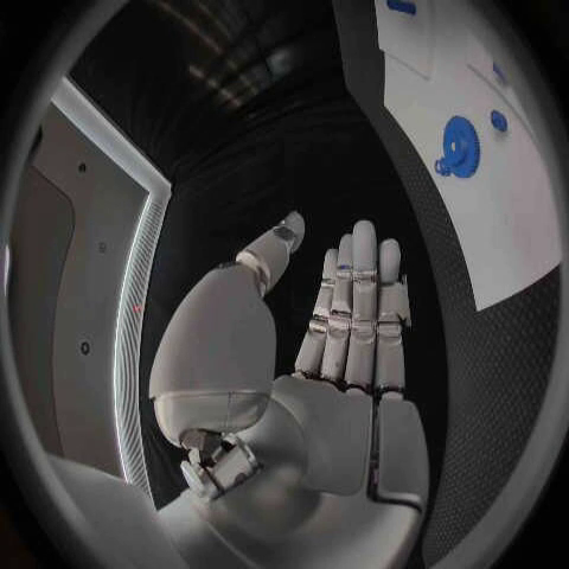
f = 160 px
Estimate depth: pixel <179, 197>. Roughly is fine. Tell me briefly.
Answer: It's roughly 1.4 meters from the lens.
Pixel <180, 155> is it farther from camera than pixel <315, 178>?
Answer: Yes
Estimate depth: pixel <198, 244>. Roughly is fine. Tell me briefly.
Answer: It's 1.1 meters away.
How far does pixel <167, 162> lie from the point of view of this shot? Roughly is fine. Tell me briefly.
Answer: The depth is 1.3 meters.
